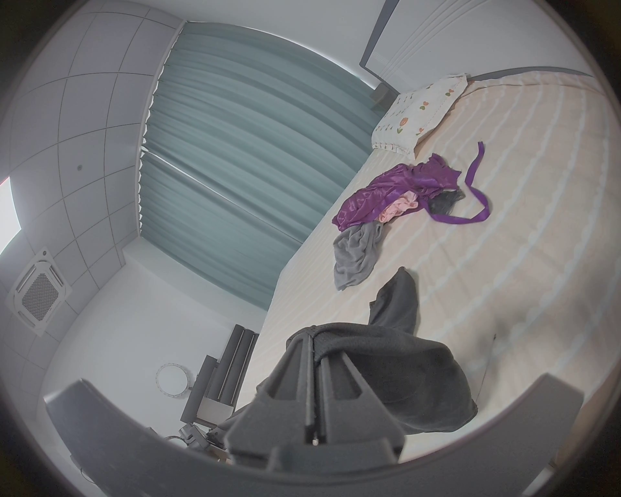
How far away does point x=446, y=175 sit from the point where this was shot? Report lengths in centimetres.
32.7 centimetres
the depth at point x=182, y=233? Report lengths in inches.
82.7 inches
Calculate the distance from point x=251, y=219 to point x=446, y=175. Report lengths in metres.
1.857 metres
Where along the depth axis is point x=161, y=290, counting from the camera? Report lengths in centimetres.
220.6 centimetres
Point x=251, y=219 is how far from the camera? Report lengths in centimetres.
187.0 centimetres
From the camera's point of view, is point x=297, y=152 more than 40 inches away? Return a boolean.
true
